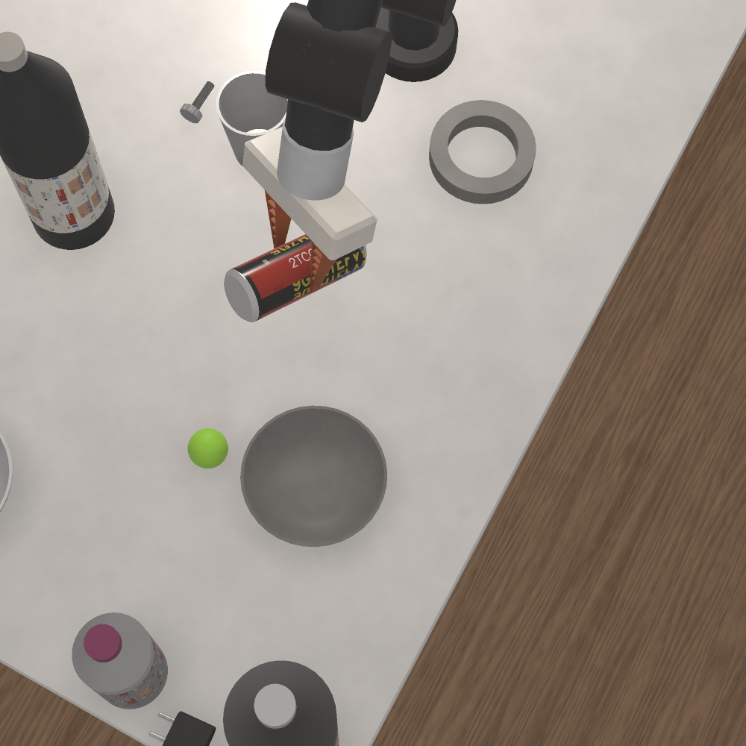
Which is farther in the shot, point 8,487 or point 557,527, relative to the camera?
point 557,527

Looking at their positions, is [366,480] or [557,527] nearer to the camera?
[366,480]

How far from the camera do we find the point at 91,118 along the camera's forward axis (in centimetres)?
152.7

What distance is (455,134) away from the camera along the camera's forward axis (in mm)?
1524

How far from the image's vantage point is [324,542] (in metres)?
1.33

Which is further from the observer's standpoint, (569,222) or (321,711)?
(569,222)

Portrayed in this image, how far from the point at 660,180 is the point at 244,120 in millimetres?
454

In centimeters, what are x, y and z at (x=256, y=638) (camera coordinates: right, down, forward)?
(-11.1, 25.3, 133.3)

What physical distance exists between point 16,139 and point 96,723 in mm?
995

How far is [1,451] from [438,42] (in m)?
0.64

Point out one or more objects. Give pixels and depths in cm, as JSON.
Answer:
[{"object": "bottle", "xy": [119, 660], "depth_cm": 117.9}, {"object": "charger", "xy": [186, 731], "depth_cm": 128.2}]

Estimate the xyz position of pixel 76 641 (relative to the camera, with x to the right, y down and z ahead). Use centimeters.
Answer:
(-25.6, 23.2, 120.7)

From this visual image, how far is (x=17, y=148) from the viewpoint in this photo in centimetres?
127.4

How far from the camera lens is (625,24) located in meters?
1.58

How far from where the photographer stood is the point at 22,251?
1471 mm

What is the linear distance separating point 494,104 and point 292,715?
30.14 inches

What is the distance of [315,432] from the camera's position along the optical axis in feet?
4.57

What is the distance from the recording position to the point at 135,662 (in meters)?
1.19
